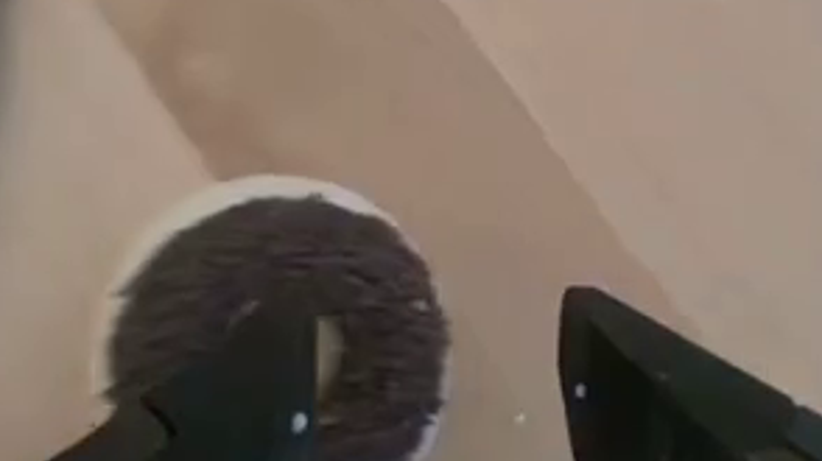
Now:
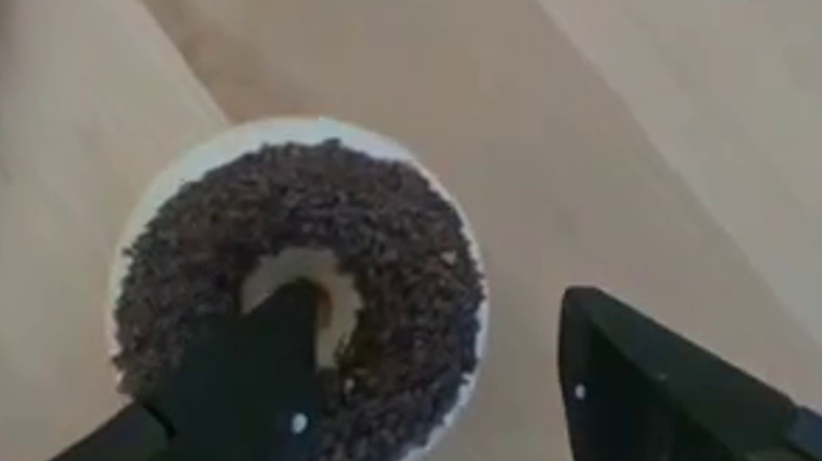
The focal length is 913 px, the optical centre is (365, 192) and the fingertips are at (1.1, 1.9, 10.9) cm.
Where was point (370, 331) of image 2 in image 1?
[347, 371]
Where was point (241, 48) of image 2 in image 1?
[230, 112]
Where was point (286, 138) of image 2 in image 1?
[271, 193]
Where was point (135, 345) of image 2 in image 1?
[127, 377]
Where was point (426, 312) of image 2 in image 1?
[399, 355]
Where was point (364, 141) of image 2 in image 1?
[344, 197]
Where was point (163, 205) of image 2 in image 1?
[153, 250]
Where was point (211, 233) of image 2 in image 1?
[199, 276]
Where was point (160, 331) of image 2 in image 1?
[151, 365]
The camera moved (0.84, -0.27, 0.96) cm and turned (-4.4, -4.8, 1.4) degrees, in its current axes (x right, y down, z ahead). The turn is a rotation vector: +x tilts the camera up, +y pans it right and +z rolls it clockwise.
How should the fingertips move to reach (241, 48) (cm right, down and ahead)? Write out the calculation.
In image 1: (230, 112)
Lens distortion: small
Without the rotation = (230, 112) rotated by (4.4, 4.8, -1.4) degrees = (304, 44)
Shift in x = 304 - 241 = 63 px
Pixels from centre = 304 - 365 = -61 px
Depth = (focal length * move right - pixels from centre * move ahead) / shift = (913 * 0.84 - (-61) * 0.96) / 63 = (766.92 - (-58.56)) / 63 = 825.48 / 63 = 13.1 cm
Right of the camera = (x - centre x) * depth / focal length = (241 - 365) * 13.1 / 913 = -1.8 cm
Down from the camera = (y - centre y) * depth / focal length = (48 - 192) * 13.1 / 913 = -2.1 cm
From the fingertips = (right, down, depth) - fingertips = (-1.8, -2.1, 13.1) - (1.1, 1.9, 10.9) = (-2.9, -4.0, 2.2) cm
If I closed now, would that point be between the fingertips? no
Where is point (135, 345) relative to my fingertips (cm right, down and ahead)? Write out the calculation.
In image 1: (127, 377)
Lens distortion: small
Without the rotation = (127, 377) rotated by (4.4, 4.8, -1.4) degrees = (213, 307)
Shift in x = 213 - 135 = 78 px
Pixels from centre = 213 - 365 = -152 px
Depth = (focal length * move right - pixels from centre * move ahead) / shift = (913 * 0.84 - (-152) * 0.96) / 78 = (766.92 - (-145.92)) / 78 = 912.84 / 78 = 11.7 cm
Right of the camera = (x - centre x) * depth / focal length = (135 - 365) * 11.7 / 913 = -2.9 cm
Down from the camera = (y - centre y) * depth / focal length = (345 - 192) * 11.7 / 913 = 2.0 cm
From the fingertips = (right, down, depth) - fingertips = (-2.9, 2.0, 11.7) - (1.1, 1.9, 10.9) = (-4.0, 0.1, 0.8) cm
If I closed now, would that point be between the fingertips? maybe
